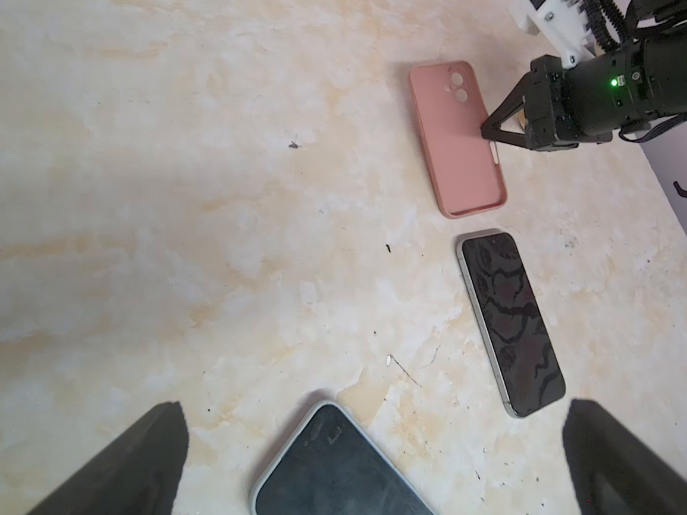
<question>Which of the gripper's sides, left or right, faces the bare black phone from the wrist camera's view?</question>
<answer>right</answer>
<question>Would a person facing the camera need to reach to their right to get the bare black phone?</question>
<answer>no</answer>
